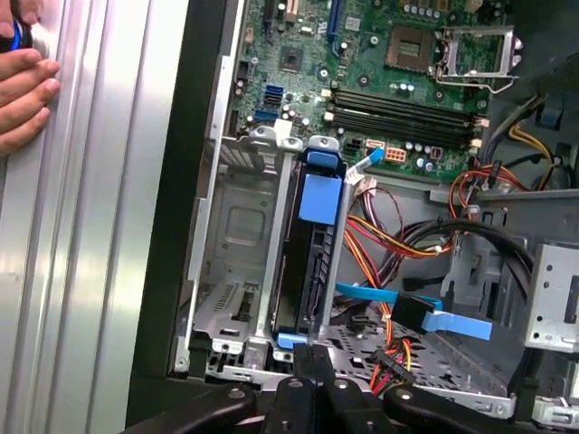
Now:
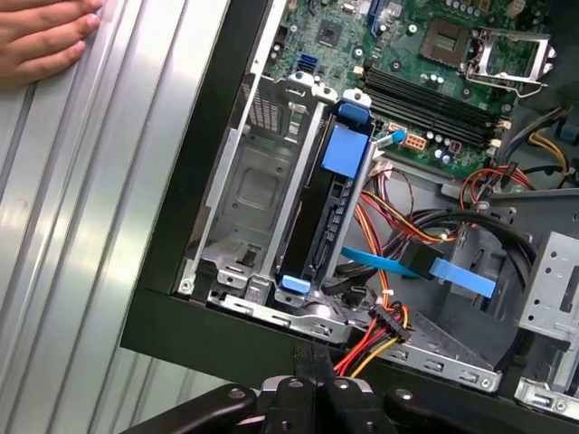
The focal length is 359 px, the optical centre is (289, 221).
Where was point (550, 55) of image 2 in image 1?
[517, 47]
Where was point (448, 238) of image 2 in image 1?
[443, 249]
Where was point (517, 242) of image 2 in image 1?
[513, 248]
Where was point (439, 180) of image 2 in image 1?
[426, 187]
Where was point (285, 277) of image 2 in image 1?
[280, 335]
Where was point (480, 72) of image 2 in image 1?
[450, 73]
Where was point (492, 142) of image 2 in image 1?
[473, 142]
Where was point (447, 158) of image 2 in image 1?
[430, 165]
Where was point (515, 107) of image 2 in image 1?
[490, 101]
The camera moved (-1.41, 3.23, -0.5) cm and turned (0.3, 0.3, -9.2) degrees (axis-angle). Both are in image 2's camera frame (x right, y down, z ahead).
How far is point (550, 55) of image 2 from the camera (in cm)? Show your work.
Same point in image 1: (517, 47)
Lens distortion: small
Corrected for the turn = (517, 47) rotated by (-0.3, -0.3, 9.2) degrees = (538, 88)
Parallax in y = 88 - 55 = 33 px
Pixels from centre = 88 - 221 = -133 px
Depth = (focal length * move down - pixels from centre * move ahead) / parallax = (359 * 3.23 - (-133) * (-0.5)) / 33 = (1159.57 - 66.5) / 33 = 1093.07 / 33 = 33.1 cm
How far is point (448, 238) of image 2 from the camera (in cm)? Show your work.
Same point in image 1: (443, 249)
Lens distortion: small
Corrected for the turn = (443, 249) rotated by (-0.3, -0.3, 9.2) degrees = (434, 275)
Parallax in y = 275 - 238 = 37 px
Pixels from centre = 275 - 221 = 54 px
Depth = (focal length * move down - pixels from centre * move ahead) / parallax = (359 * 3.23 - 54 * (-0.5)) / 37 = (1159.57 - (-27)) / 37 = 1186.57 / 37 = 32.1 cm
